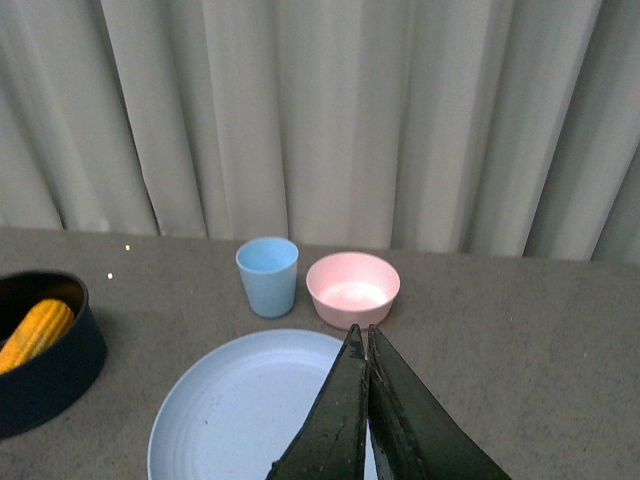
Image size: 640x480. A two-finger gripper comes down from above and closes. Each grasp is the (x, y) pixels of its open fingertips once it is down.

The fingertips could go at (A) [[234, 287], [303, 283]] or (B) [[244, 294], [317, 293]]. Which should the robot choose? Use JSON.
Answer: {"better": "A", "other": "slips"}

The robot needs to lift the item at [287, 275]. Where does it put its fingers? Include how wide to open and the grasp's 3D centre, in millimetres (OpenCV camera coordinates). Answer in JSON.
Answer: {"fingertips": [[233, 289], [306, 281]], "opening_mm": 90, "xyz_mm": [-61, 50, 488]}

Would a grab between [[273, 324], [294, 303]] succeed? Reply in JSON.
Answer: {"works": false, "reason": "misses"}

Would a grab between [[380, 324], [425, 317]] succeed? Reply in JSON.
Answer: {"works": false, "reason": "finger_hits_object"}

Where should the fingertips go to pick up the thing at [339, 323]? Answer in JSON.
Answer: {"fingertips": [[368, 294], [409, 289]]}

